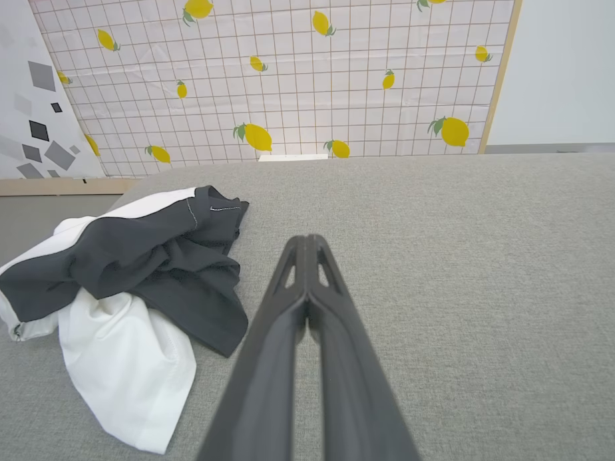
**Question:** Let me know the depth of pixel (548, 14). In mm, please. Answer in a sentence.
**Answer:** Pixel (548, 14) sits 868 millimetres from the camera.

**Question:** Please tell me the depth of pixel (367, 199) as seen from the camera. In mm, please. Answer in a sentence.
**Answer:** Pixel (367, 199) appears at a camera distance of 390 millimetres.

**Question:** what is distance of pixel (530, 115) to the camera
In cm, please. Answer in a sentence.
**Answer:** Pixel (530, 115) sits 105.5 centimetres from the camera.

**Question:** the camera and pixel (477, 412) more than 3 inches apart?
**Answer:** Yes

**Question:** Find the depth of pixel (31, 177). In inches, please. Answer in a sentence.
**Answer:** The range from the camera to pixel (31, 177) is 44.2 inches.

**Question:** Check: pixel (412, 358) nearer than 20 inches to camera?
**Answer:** Yes

